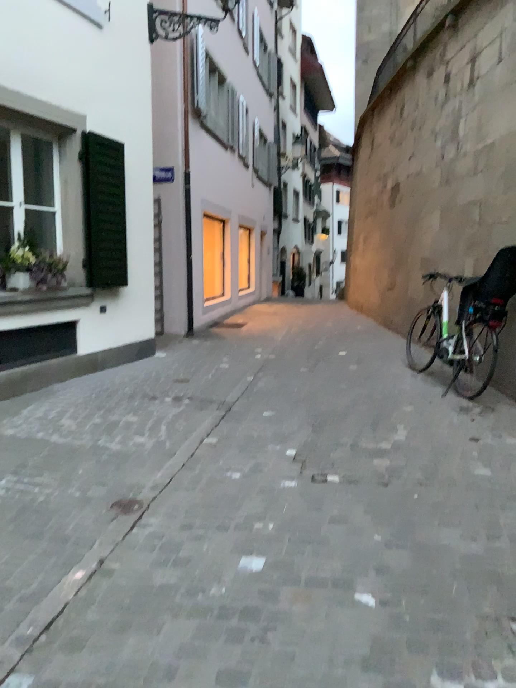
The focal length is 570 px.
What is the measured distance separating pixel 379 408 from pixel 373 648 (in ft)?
10.1

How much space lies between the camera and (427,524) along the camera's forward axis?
278 centimetres

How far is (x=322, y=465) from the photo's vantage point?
11.9 feet

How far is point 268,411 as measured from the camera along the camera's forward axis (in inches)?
192

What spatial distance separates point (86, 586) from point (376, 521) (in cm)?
139

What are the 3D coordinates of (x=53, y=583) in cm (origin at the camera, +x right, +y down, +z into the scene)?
(-83, 100, 232)

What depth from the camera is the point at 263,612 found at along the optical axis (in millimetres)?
2102

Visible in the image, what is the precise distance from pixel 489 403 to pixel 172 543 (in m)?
3.29

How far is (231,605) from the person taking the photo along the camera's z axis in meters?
2.15

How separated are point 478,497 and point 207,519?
147cm

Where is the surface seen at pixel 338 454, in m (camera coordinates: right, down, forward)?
(0.55, 0.79, 3.81)

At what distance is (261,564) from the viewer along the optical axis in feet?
7.99

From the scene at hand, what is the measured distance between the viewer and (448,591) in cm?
221

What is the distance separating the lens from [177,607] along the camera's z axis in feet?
7.05

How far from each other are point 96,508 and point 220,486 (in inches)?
27.5

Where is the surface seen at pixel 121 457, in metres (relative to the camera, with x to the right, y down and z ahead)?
(-0.89, 0.79, 3.72)

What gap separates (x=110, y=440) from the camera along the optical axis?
4.02 m
